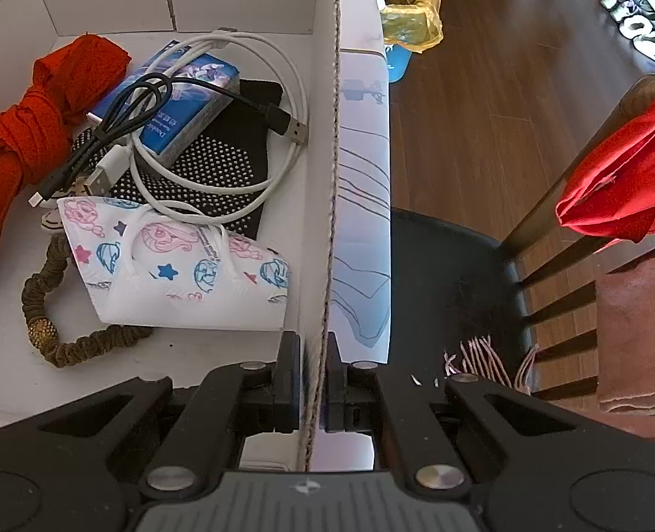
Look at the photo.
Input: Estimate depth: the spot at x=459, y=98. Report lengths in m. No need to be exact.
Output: 1.25 metres
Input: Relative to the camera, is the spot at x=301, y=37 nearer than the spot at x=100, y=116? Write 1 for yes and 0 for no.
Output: 0
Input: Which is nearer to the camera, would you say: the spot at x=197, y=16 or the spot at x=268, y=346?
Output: The spot at x=268, y=346
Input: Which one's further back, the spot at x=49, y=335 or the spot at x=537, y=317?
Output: The spot at x=537, y=317
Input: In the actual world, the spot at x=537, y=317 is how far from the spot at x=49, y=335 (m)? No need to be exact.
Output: 0.55 metres
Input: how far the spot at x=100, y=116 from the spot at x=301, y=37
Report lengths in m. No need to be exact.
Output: 0.15 metres
